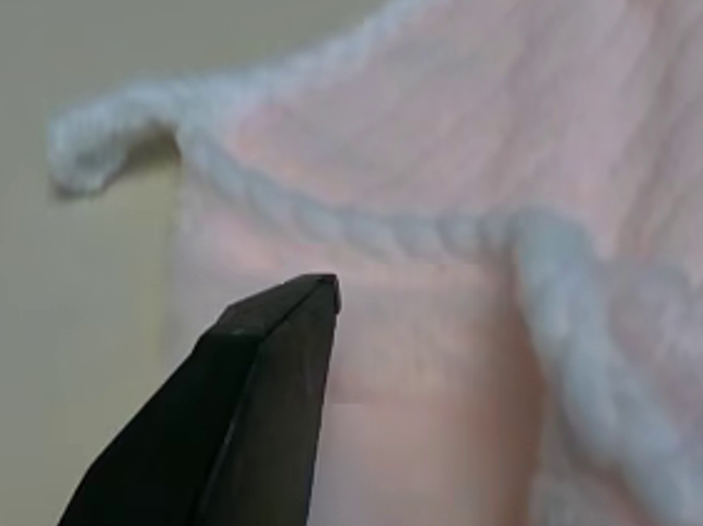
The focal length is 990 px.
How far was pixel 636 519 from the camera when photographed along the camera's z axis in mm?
130

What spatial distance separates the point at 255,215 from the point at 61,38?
0.269ft

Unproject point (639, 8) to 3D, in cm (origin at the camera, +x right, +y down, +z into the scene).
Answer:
(6.5, -5.7, 21.6)

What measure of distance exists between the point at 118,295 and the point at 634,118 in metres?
0.102

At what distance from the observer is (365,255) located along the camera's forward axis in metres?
0.172

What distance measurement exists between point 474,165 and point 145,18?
0.092 meters

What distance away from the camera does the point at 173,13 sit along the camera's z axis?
237 millimetres

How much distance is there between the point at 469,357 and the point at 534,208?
32 millimetres

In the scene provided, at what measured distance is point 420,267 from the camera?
17.0 cm

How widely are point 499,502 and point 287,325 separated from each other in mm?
55

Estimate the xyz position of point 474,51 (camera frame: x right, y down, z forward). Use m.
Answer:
(0.027, -0.047, 0.216)

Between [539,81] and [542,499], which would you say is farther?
[539,81]

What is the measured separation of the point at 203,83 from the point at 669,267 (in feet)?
0.329

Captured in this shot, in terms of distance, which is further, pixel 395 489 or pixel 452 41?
pixel 452 41

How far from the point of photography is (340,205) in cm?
18.5

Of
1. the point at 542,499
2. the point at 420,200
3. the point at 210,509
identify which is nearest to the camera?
the point at 210,509

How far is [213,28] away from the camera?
23.3 centimetres

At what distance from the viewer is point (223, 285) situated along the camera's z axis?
17.1cm

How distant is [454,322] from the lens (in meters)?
0.162

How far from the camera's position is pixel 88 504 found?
81 millimetres

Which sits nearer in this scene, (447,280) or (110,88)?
(447,280)

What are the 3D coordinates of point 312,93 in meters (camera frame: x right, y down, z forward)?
(-0.008, -0.035, 0.212)

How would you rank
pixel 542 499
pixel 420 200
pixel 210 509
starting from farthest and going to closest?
1. pixel 420 200
2. pixel 542 499
3. pixel 210 509
